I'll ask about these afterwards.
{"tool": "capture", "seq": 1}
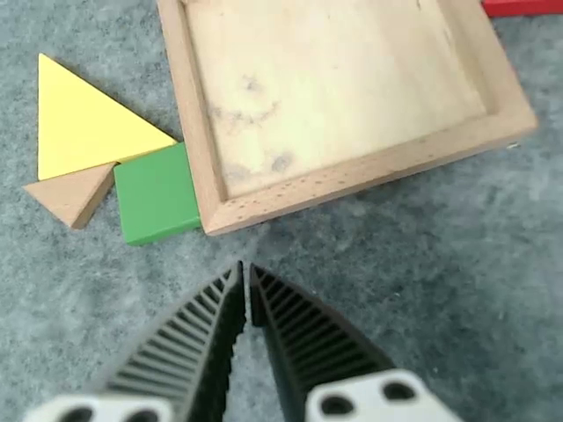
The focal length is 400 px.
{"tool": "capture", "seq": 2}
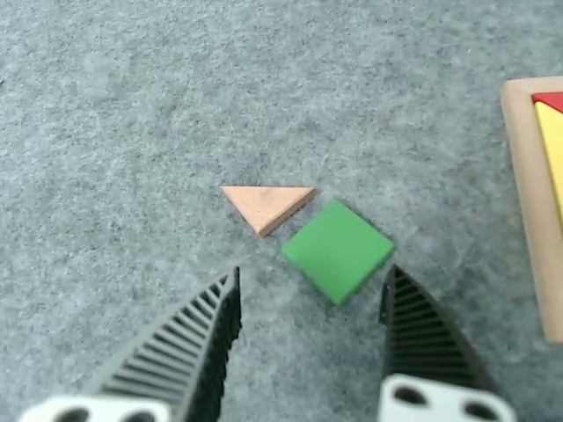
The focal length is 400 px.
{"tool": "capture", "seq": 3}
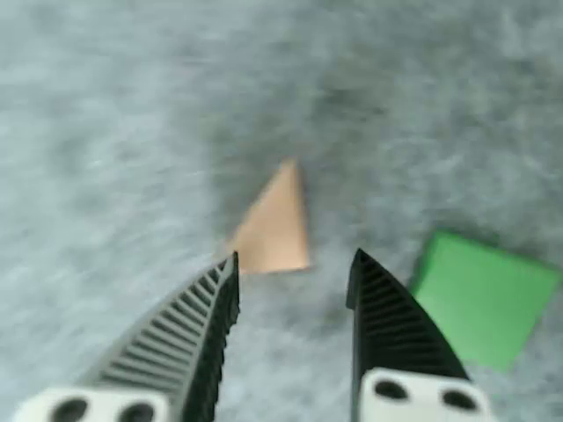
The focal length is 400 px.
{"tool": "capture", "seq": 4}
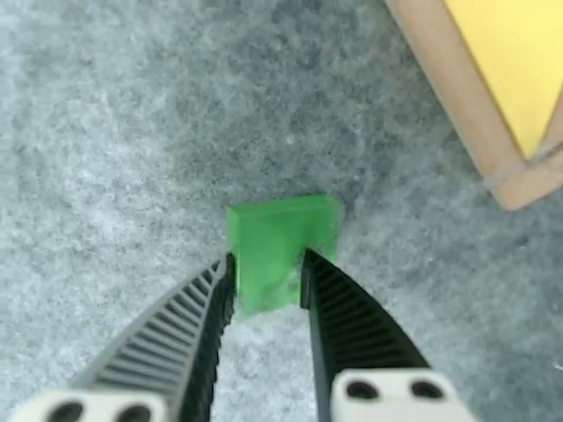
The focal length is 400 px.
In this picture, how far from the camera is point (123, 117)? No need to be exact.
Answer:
126 mm.
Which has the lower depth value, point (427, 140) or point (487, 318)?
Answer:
Point (427, 140).
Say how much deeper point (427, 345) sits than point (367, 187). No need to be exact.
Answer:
20 mm.
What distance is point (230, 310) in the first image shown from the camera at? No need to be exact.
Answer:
106 mm.
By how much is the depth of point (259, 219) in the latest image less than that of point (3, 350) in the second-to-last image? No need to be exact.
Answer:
52 mm.
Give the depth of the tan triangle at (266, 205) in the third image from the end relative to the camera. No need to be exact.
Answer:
187 mm.
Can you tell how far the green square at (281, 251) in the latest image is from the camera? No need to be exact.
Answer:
127 mm.
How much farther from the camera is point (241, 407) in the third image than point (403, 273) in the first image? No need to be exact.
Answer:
26 mm.
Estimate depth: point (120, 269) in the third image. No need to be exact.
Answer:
151 mm.
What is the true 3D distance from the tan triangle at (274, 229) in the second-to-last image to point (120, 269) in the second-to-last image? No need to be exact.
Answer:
65 mm.
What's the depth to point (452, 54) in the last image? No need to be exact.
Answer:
103 mm.
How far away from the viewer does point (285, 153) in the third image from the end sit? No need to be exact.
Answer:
204 mm.
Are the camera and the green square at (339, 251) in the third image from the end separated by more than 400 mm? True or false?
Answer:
False.
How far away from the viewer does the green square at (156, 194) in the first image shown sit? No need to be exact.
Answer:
159 mm.
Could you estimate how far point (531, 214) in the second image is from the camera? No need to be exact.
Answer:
154 mm.
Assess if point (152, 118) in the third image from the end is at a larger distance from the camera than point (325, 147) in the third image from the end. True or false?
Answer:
True.
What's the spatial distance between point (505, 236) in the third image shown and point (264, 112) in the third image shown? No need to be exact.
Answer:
84 mm.
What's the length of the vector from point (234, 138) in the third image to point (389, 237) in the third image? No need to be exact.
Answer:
60 mm.
